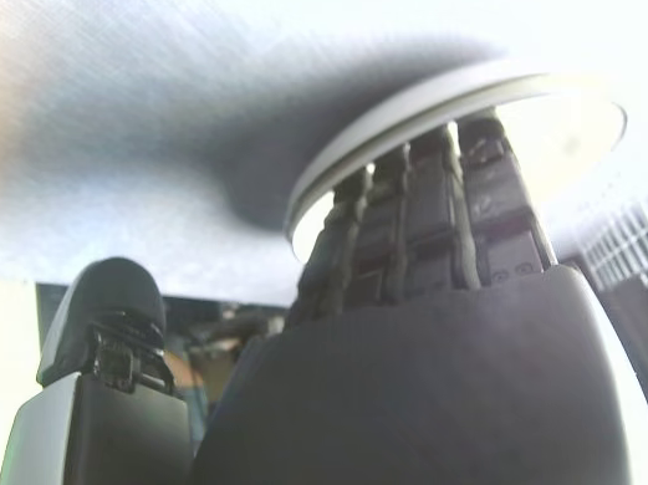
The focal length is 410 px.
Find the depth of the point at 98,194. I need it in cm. 18.5cm
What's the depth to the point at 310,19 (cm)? 13.5cm
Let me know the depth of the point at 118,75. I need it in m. 0.131m
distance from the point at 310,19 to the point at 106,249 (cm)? 17.2cm
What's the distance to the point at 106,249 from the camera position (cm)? 23.2cm
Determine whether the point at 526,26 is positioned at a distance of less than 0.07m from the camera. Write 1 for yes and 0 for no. 0
